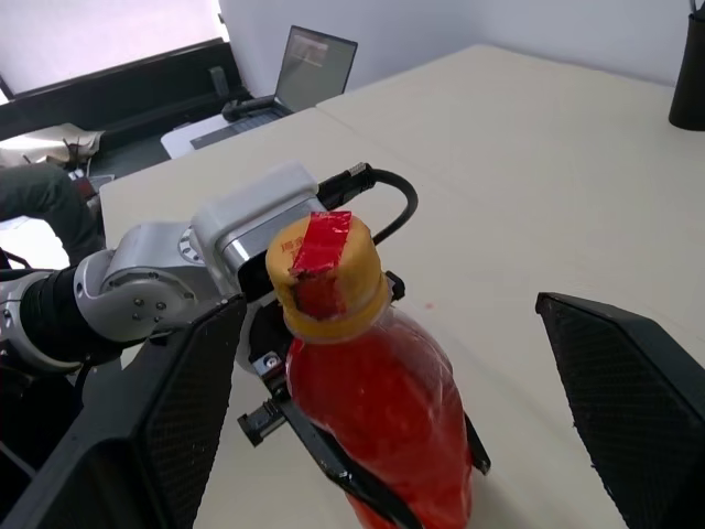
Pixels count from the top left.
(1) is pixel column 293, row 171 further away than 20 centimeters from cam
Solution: nope
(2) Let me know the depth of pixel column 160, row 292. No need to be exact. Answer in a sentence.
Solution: From the lens, pixel column 160, row 292 is about 23 centimeters away.
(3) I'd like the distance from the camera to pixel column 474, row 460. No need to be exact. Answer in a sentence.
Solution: The camera sees pixel column 474, row 460 at a depth of 20 centimeters.
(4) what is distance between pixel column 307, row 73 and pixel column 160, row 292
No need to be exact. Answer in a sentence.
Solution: The direct distance between pixel column 307, row 73 and pixel column 160, row 292 works out to 97 centimeters.
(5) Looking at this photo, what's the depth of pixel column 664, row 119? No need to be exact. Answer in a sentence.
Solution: The estimated depth of pixel column 664, row 119 from the camera is 54 centimeters.
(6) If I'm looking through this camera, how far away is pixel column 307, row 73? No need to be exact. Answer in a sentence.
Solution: Looking through the camera, pixel column 307, row 73 is about 107 centimeters away.
